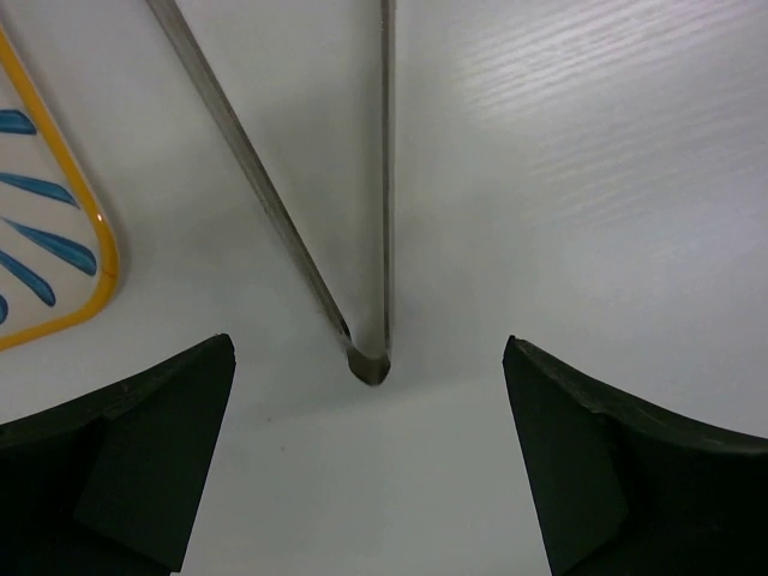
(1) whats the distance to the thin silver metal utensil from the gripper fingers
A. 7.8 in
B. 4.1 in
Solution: B
